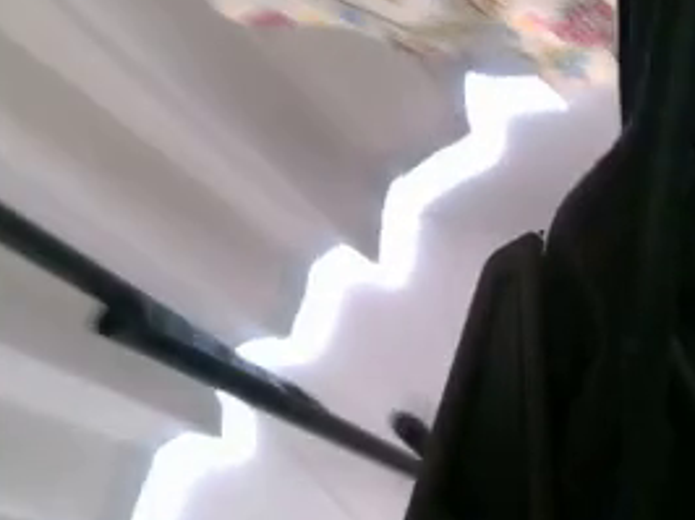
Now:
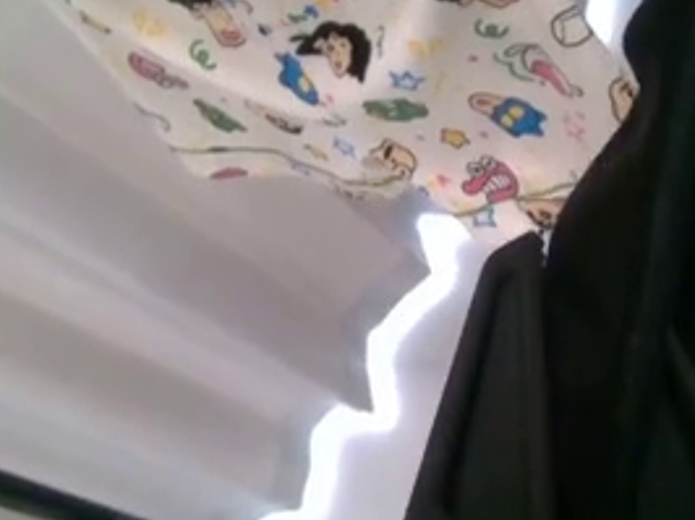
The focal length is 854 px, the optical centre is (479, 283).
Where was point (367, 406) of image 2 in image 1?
[373, 256]
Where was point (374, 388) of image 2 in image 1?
[386, 239]
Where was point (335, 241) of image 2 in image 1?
[374, 77]
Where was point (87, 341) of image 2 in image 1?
[110, 125]
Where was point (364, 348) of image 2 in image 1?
[384, 197]
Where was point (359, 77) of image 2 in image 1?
out of view
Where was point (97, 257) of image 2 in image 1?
[135, 40]
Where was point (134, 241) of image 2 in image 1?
[174, 31]
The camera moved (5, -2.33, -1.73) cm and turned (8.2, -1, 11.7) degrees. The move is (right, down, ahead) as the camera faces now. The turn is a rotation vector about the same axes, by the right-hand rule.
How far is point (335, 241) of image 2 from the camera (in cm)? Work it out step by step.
Match in image 1: (374, 77)
Lens distortion: small
Without the rotation = (374, 77) rotated by (-8.2, 1, -11.7) degrees = (365, 226)
Parallax in x = 365 - 335 = 30 px
Pixels from centre = 365 - 479 = -114 px
Depth = (focal length * move right - pixels from centre * move ahead) / parallax = (854 * 5 - (-114) * (-1.73)) / 30 = (4270 - 197.22) / 30 = 4072.78 / 30 = 135.8 cm
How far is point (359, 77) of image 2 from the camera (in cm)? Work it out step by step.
Match in image 1: out of view, so can't triangulate
Depth by eye: about 61.2 cm
